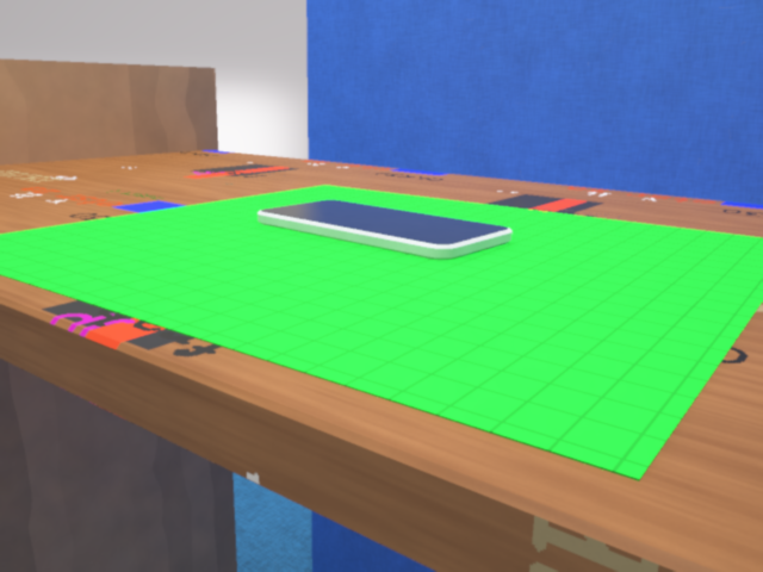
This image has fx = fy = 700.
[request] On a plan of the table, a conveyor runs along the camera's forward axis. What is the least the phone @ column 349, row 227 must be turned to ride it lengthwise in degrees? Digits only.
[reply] 50
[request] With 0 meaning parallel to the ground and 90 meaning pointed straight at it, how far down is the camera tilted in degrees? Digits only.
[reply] 16
